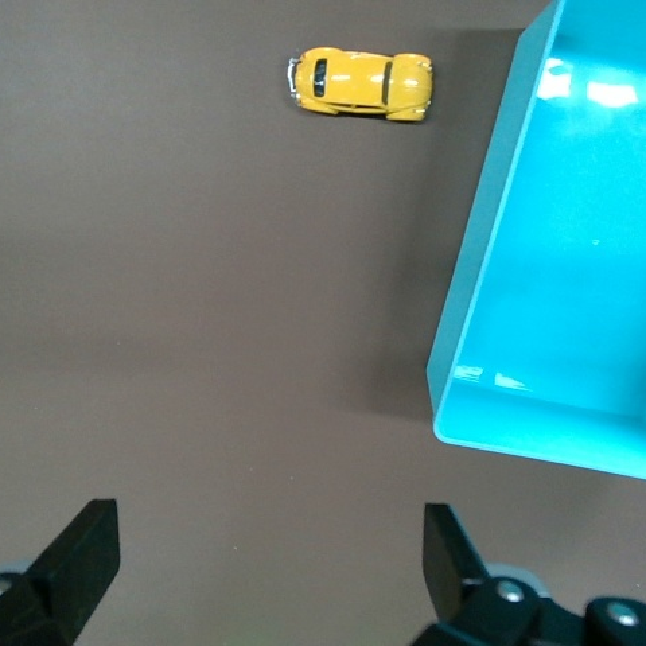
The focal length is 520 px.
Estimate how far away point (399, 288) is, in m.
0.466
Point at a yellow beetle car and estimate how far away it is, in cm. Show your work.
Location: (331, 81)
Edges: (289, 78), (431, 89)
Span in the image = sqrt((431 - 289)^2 + (89 - 78)^2) = 142 px
True span: about 11.2 cm
Distance from the camera = focal length * true span / span in the image = 520 * 11.2 / 142 = 41.0 cm
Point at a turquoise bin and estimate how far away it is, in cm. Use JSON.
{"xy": [586, 346], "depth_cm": 47.3}
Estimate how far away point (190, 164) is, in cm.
44.1
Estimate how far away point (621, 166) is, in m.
0.423
